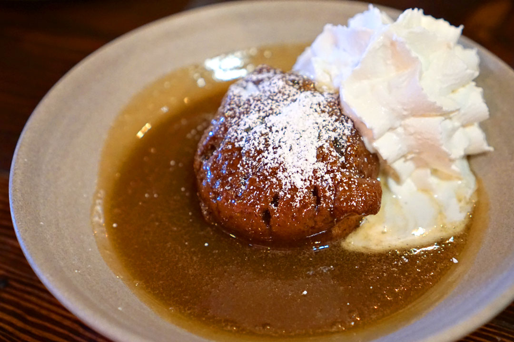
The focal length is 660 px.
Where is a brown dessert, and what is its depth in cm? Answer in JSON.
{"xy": [283, 162], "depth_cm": 23.8}
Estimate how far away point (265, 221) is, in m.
0.24
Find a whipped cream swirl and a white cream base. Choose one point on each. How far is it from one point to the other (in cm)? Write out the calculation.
Whipped cream swirl: at (406, 118), depth ≈ 25.2 cm
White cream base: at (417, 213), depth ≈ 25.4 cm
Offset across the image ≈ 3.7 cm
Depth offset = 25.4 − 25.2 = 0.2 cm
Straight-line distance = √(offset across the image² + depth offset²) = √(3.7² + 0.2²) = 3.7 cm
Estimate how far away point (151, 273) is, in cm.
24.2
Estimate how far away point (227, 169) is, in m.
0.24
